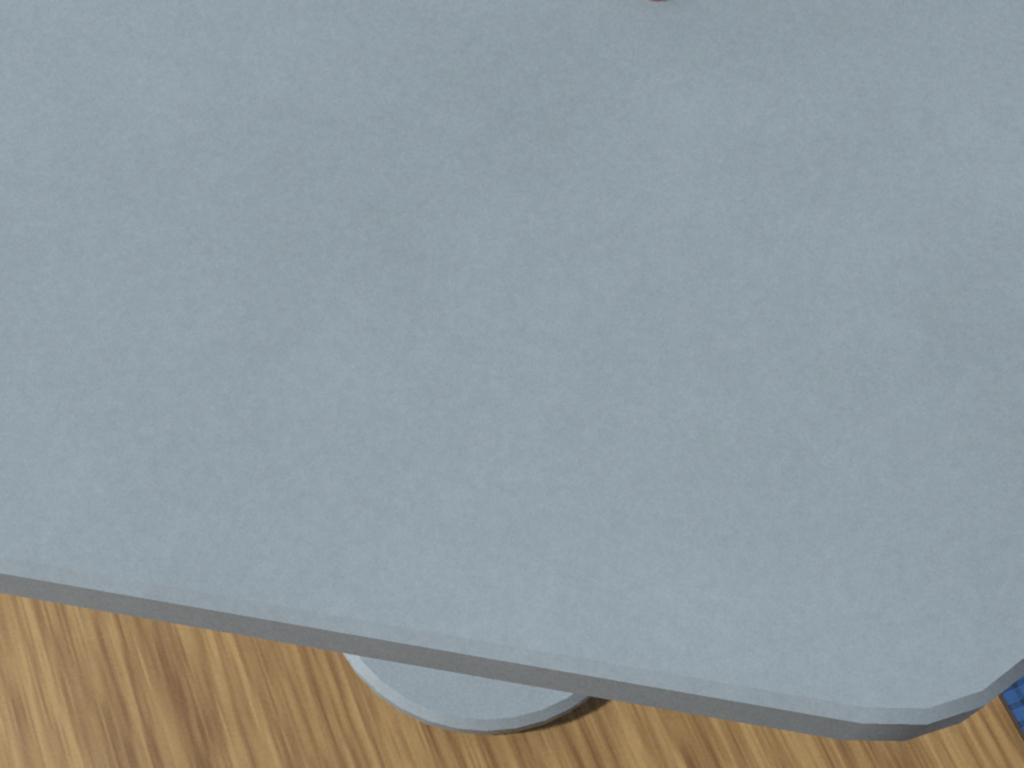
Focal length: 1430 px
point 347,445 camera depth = 11.7 cm.
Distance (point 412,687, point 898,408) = 21.0 cm.
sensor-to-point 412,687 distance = 31.3 cm.
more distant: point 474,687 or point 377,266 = Point 474,687.
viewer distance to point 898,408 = 12.1 cm.
